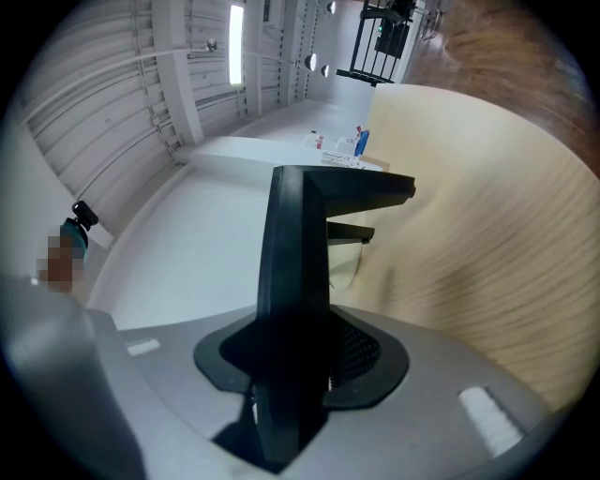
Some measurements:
Verify: the surface at <262, 202> has smaller depth from the camera than the surface at <207, 276>. Return JSON.

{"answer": false}

What depth would a depth sensor at the camera report for the surface at <370, 148>, in m? Return JSON.

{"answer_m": 0.38}

please estimate depth for the surface at <209, 215>
(Unit: m) Return JSON.

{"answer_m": 1.12}

Where along the depth axis is the surface at <289, 107>, counting from the camera, in m? Return JSON.

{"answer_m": 3.37}

Tell me the distance from the camera to the surface at <229, 194>. (Unit: m) Return JSON.

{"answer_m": 1.28}

From the surface at <289, 107>, how far is the surface at <229, 194>, in m? Return JSON.

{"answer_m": 4.04}

What's the z-distance of the surface at <229, 156> from the camera, in m? Return JSON.

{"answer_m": 1.24}

How far does the surface at <209, 215> sit from the surface at <207, 276>, in m? Return JSON.

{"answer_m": 0.57}

